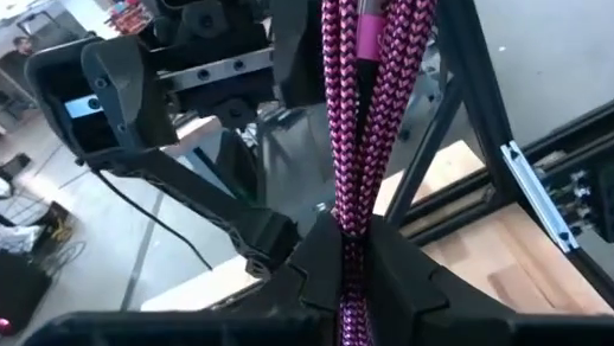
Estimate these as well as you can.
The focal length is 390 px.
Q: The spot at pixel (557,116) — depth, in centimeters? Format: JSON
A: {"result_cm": 185.6}
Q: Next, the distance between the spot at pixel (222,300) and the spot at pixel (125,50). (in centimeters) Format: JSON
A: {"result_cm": 63.2}
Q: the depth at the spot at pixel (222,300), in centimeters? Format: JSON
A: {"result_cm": 73.7}
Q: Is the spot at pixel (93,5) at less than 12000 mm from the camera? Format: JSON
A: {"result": true}
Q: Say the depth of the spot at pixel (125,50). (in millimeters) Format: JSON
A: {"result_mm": 188}
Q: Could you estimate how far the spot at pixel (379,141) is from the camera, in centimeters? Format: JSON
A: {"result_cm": 9.0}
